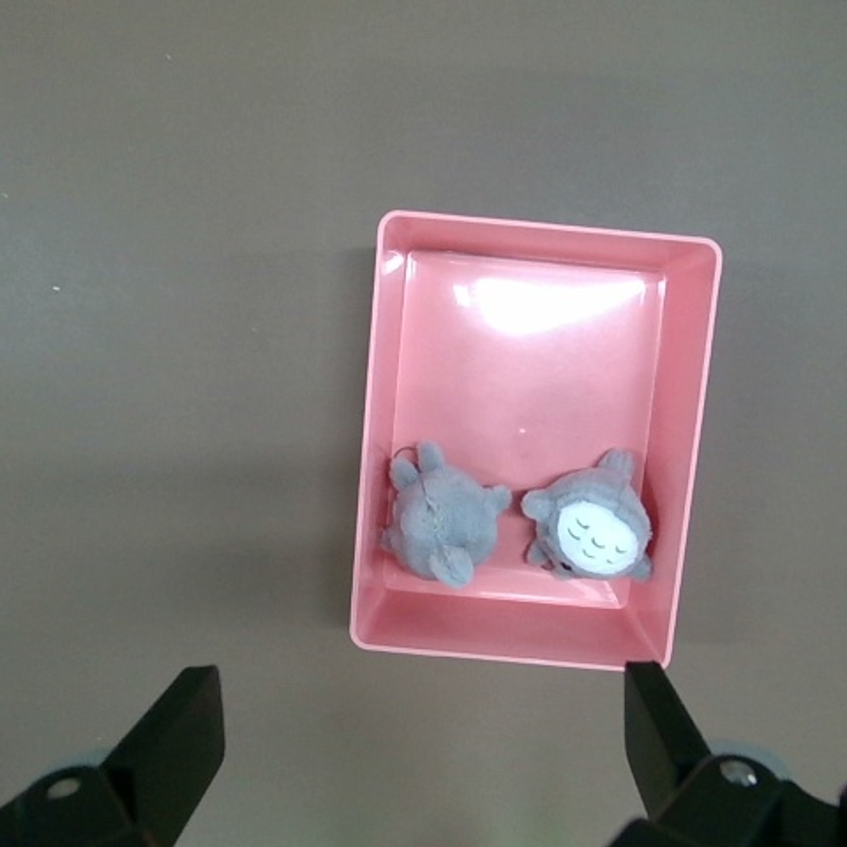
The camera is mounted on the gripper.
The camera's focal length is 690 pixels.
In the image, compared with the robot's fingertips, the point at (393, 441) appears higher.
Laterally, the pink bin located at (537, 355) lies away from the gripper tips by 7.3 centimetres right.
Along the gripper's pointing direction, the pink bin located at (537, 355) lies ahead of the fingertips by 42.4 centimetres.
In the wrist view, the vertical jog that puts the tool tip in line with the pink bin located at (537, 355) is 7.1 centimetres up.
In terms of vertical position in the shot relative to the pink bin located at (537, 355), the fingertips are further down.
